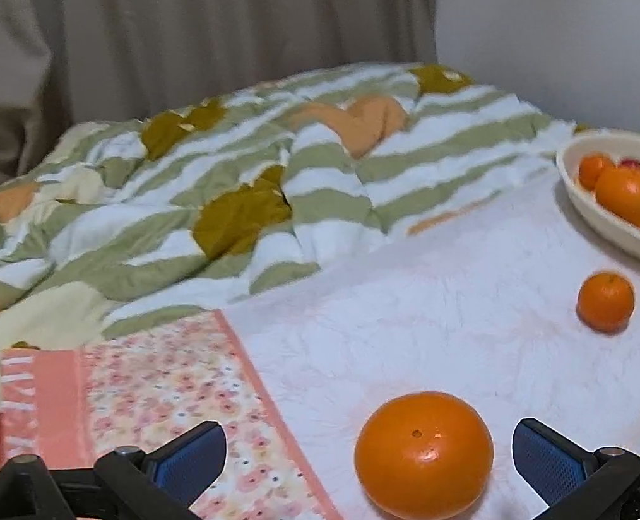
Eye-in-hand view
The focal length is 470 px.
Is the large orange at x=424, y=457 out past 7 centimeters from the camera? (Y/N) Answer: Y
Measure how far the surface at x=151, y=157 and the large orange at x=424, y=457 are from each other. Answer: about 93.8 centimeters
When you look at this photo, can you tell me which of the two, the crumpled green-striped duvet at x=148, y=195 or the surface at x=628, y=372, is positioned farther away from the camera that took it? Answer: the crumpled green-striped duvet at x=148, y=195
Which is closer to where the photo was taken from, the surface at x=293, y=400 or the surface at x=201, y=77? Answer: the surface at x=293, y=400
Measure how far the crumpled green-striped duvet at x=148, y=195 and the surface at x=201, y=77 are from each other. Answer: about 61.1 centimeters
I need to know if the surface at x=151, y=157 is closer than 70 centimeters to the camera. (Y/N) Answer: N
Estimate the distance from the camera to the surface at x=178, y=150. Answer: about 95.5 centimeters
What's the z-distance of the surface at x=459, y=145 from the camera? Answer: about 84.4 centimeters
